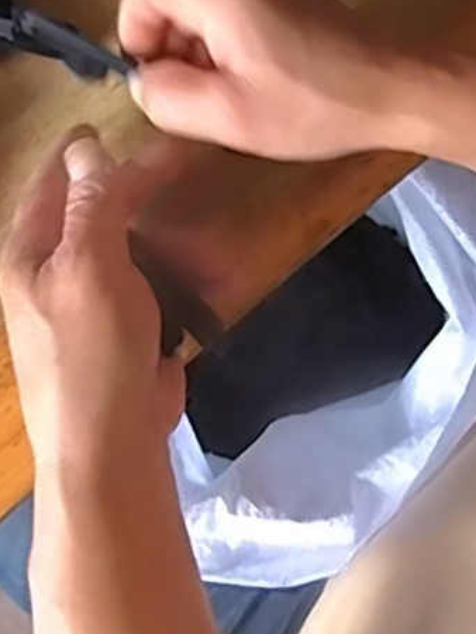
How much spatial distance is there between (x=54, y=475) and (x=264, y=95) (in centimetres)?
15.3

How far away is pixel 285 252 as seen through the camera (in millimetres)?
388

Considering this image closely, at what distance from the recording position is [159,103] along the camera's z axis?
1.035ft

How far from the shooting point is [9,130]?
394 millimetres

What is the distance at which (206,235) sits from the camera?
378 mm

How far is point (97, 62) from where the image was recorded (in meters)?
0.345

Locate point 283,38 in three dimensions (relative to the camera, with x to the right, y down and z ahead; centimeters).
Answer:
(1.7, -10.3, 29.7)

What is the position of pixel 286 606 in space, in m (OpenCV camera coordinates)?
(0.031, 0.171, 0.531)

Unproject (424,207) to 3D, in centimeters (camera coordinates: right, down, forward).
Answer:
(11.1, -6.6, 48.3)

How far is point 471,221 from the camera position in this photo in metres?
0.479

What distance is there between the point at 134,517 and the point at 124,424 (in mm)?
35

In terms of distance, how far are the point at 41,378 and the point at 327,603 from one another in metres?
0.247

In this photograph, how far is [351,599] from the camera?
1.492ft

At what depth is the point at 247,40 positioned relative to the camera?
29.9 centimetres

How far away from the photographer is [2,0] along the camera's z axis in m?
0.389
